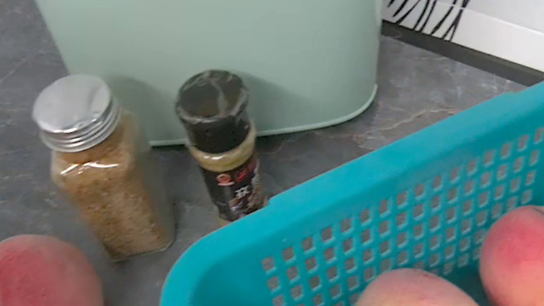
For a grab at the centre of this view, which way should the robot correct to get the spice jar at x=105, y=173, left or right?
left

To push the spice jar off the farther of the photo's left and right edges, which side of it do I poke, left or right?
left

